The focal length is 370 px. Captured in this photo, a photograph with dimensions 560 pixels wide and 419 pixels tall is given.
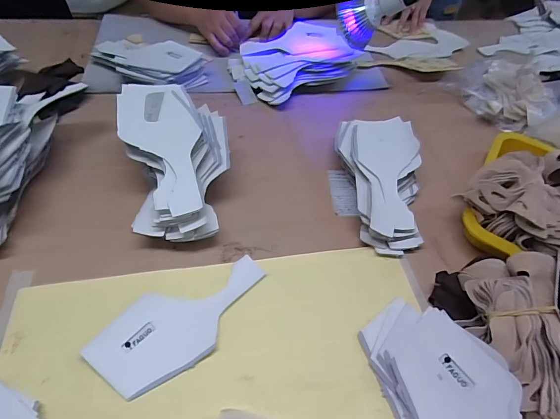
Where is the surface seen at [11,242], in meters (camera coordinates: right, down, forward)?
(-0.324, 0.040, 0.441)

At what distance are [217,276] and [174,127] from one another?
0.19m

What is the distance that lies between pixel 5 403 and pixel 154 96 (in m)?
0.36

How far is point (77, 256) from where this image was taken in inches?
17.64

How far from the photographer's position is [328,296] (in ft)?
1.38

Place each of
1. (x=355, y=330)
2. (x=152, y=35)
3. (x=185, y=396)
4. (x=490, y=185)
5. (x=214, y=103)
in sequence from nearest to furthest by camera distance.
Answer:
1. (x=185, y=396)
2. (x=355, y=330)
3. (x=490, y=185)
4. (x=214, y=103)
5. (x=152, y=35)

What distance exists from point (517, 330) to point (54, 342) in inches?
17.52

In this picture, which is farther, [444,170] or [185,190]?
[444,170]

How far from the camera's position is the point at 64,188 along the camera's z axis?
50.3cm

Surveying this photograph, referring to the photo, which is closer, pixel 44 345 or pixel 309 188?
pixel 44 345

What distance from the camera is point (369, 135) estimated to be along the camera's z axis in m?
0.54

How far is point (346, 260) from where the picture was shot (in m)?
0.45

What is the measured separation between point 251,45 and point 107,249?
46.1 centimetres

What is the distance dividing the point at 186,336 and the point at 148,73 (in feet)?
1.51

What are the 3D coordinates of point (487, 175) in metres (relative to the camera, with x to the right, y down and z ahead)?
(0.251, -0.042, 0.445)

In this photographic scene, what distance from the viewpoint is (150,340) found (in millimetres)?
376

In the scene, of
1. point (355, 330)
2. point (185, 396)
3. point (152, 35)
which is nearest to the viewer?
point (185, 396)

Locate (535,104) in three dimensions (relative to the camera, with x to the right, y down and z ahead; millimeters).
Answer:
(447, -183, 641)

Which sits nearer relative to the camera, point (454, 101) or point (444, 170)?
point (444, 170)

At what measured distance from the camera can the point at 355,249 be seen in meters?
0.47

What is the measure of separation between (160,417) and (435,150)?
1.766 ft

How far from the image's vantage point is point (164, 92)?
1.591ft

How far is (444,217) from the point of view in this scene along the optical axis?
19.92 inches
